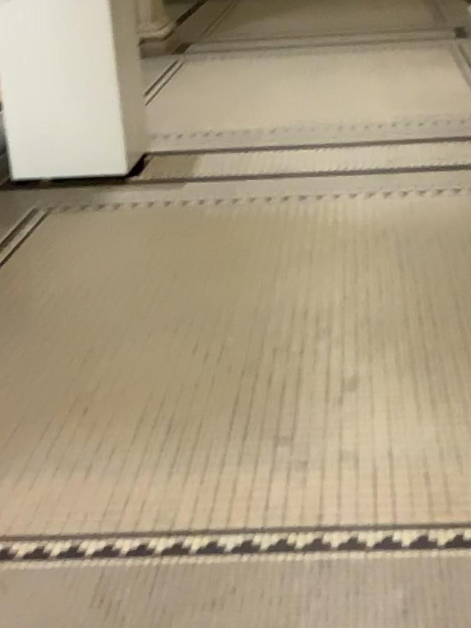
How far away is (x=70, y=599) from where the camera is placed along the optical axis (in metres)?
2.51

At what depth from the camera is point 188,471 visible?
9.78 feet

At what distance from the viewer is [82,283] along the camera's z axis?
4353 millimetres

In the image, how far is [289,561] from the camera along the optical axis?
8.40 feet

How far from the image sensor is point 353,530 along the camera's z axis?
2.65 meters

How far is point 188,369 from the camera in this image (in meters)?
3.56

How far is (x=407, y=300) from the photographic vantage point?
3945 mm

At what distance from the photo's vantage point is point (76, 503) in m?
2.88

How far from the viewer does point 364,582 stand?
2461mm
